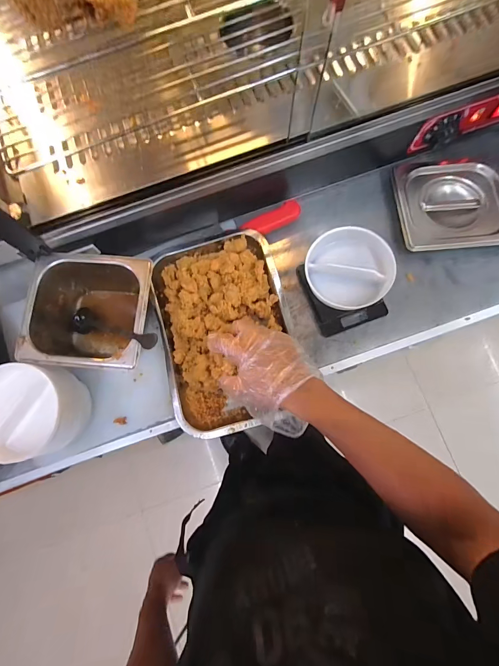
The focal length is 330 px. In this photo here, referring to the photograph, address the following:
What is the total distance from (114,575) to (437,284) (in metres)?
2.257

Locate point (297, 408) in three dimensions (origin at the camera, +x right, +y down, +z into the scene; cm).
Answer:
(5.3, 8.6, 38.1)

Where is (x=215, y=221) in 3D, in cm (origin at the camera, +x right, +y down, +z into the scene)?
(-6.1, -19.4, 57.4)

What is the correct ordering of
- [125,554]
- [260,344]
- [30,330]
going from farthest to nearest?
1. [125,554]
2. [30,330]
3. [260,344]

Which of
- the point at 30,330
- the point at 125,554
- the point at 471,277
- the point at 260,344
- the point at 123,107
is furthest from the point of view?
the point at 125,554

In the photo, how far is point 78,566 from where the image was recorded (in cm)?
183.0

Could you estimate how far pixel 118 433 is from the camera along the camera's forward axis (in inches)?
20.11

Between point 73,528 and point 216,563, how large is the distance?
202.8 centimetres

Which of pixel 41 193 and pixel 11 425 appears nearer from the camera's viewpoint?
pixel 11 425

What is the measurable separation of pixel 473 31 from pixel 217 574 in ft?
2.629

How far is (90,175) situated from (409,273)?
20.13 inches

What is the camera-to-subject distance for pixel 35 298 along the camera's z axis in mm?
457

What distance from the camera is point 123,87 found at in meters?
0.502

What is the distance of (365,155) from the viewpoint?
22.81 inches

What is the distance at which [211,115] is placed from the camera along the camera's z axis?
484 millimetres

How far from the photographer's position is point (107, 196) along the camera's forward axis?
1.547 feet

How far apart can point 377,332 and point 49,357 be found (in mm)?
479

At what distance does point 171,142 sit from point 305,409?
0.421 metres

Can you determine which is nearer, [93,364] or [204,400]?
[93,364]

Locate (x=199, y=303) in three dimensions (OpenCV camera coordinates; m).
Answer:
(-0.081, -0.046, 0.524)

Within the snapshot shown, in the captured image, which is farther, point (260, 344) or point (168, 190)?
point (168, 190)

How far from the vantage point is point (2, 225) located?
15.97 inches

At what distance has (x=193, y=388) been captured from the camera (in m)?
0.507
